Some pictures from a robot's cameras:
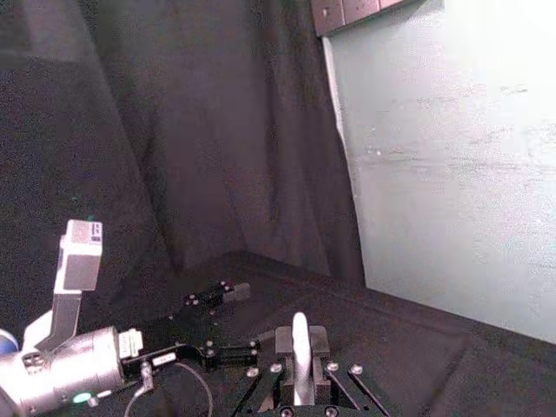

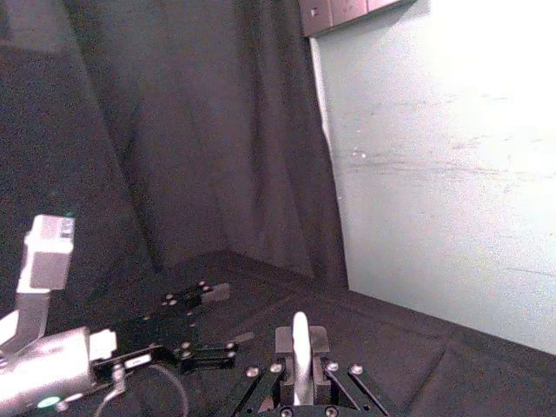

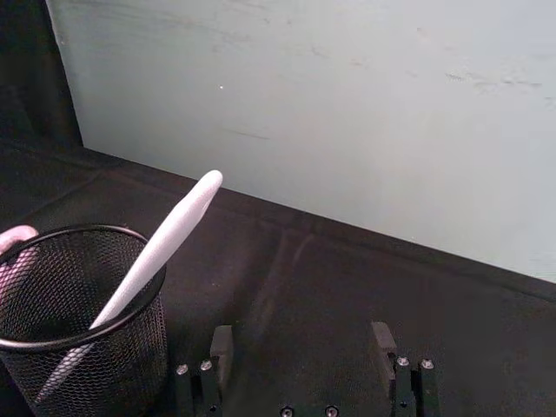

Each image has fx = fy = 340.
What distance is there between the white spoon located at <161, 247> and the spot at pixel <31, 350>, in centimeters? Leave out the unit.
7.5
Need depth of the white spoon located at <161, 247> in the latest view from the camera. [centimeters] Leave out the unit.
12.7
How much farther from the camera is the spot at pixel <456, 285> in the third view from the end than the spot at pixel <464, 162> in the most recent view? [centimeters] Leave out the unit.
17.1
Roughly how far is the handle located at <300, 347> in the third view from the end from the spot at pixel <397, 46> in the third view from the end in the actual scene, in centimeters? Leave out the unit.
73.3
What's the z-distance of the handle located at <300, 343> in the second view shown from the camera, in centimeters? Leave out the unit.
13.8
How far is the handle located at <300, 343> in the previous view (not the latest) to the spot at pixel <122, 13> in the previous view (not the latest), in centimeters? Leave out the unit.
73.6
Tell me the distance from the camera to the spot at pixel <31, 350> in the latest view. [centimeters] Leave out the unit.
14.1
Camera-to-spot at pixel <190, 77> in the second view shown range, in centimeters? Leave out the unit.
73.9
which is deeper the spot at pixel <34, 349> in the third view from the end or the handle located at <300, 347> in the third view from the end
spot at pixel <34, 349> in the third view from the end
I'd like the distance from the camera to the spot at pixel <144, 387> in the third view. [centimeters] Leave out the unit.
20.5
